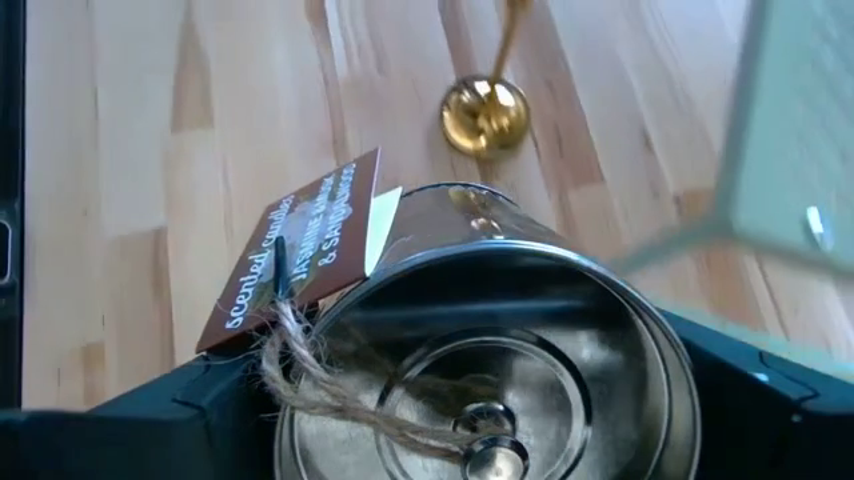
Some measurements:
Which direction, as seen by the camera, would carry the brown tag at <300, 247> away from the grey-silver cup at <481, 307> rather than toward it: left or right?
Left

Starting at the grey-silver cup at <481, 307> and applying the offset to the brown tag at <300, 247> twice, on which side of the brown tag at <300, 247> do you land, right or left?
Left

